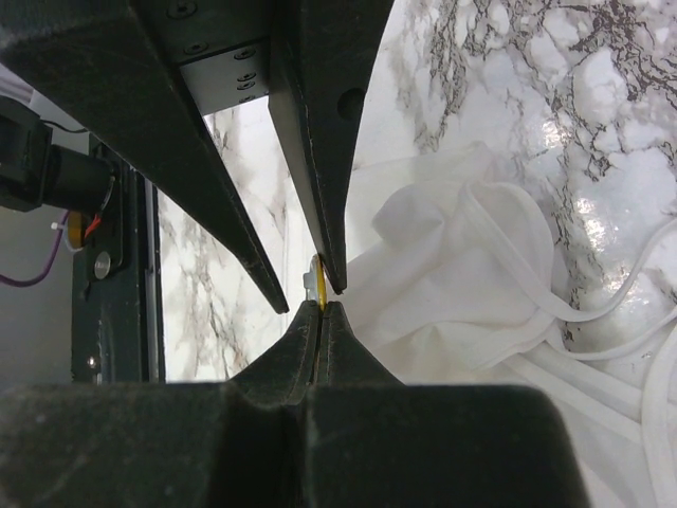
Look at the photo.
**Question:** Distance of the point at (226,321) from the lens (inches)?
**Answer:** It's 13.0 in away.

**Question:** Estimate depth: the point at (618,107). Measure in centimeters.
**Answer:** Maybe 20.2 cm.

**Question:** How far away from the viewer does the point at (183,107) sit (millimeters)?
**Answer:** It's roughly 84 mm from the lens.

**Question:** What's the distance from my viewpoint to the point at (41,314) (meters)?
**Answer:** Approximately 0.511 m.

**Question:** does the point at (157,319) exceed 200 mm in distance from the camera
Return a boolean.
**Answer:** true

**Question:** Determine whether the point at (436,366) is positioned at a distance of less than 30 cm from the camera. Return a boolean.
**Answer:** true

